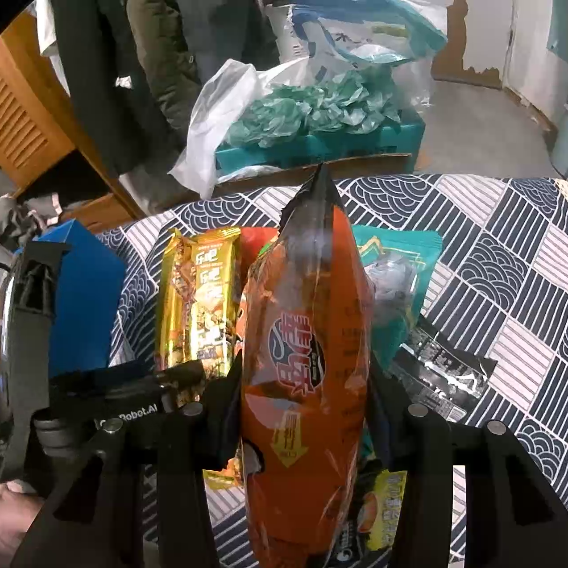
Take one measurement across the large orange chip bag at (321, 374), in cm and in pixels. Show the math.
Actual size ≈ 4.4 cm
Opposite edges: (242, 369), (367, 377)
Size in the image = √((367 − 242)² + (377 − 369)²) = 125 px
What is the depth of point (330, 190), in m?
0.10
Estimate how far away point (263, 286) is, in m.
0.09
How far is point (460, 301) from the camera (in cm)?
24.2
